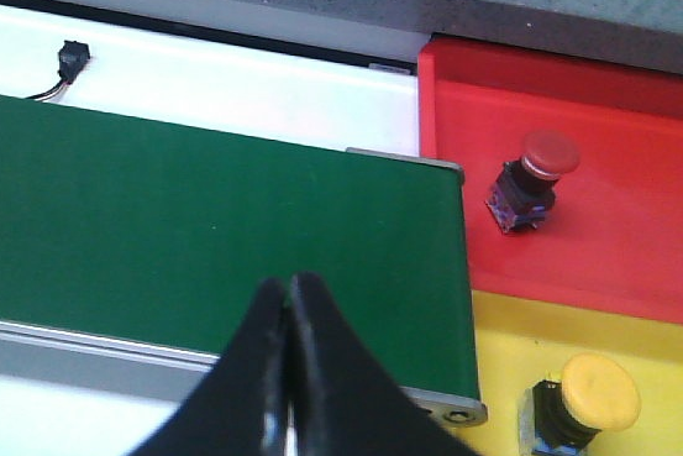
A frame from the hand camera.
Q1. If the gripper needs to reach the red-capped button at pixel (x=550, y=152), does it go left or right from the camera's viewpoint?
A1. right

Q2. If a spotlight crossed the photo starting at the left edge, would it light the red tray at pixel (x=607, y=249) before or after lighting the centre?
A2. after

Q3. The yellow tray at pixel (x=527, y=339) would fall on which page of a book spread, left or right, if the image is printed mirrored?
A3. left

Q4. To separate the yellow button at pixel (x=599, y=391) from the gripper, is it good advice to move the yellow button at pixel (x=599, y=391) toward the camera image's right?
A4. yes

